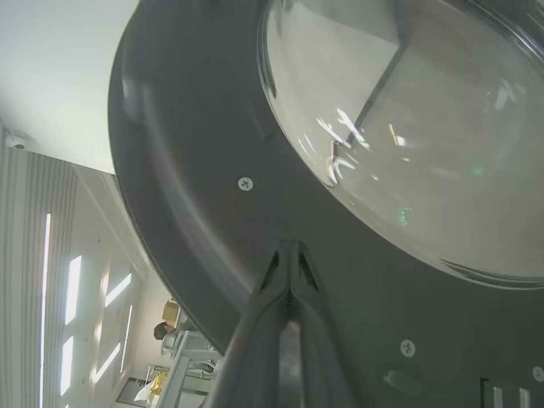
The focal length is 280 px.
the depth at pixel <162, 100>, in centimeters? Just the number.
15.2
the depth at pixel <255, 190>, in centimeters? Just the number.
14.2
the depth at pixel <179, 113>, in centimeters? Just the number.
14.9
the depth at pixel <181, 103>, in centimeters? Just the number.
15.1
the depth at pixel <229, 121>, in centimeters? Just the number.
14.9
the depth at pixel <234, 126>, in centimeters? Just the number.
14.9
